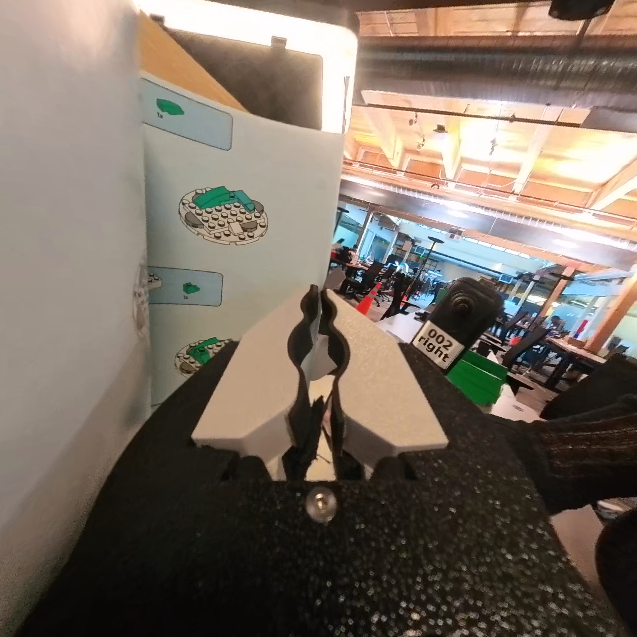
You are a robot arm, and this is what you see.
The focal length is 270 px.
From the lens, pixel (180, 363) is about six inches away.
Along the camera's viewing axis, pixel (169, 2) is ten inches out.
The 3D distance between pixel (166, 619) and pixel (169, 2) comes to seventeen inches.
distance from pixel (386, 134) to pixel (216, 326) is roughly two hundred thirty-eight inches
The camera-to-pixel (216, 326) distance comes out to six inches.
